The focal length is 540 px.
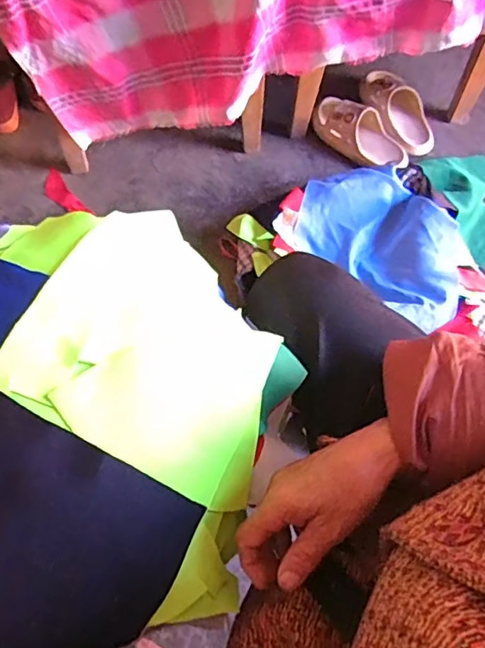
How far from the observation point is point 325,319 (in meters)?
0.47

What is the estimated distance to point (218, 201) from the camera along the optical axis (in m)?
1.05

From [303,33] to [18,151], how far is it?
0.64 metres

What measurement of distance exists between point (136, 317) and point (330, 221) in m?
0.64

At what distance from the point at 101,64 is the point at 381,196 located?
1.688 ft

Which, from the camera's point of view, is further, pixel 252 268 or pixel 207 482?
pixel 252 268

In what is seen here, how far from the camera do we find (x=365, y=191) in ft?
3.16

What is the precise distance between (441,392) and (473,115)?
99.8cm

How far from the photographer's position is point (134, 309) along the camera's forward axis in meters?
0.40

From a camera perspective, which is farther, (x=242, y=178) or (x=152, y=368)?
(x=242, y=178)

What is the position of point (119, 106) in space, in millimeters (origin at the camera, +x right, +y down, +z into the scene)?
(-207, -366, 908)

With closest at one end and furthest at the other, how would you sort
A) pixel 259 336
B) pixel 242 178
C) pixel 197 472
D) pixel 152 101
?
pixel 197 472 → pixel 259 336 → pixel 152 101 → pixel 242 178

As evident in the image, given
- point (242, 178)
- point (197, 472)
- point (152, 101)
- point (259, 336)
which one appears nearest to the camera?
point (197, 472)

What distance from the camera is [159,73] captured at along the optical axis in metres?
0.85

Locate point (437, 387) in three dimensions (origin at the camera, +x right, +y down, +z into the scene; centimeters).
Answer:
(13.4, 4.4, 37.1)

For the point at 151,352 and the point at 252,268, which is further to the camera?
the point at 252,268

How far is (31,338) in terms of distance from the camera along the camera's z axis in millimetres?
379

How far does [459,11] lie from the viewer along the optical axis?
0.73m

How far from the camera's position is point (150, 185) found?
105.9 centimetres

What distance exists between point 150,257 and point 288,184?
0.70m

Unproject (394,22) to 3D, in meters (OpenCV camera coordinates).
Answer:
(0.212, -0.421, 0.754)

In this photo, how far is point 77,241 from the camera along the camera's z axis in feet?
1.43

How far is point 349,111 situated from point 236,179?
9.99 inches
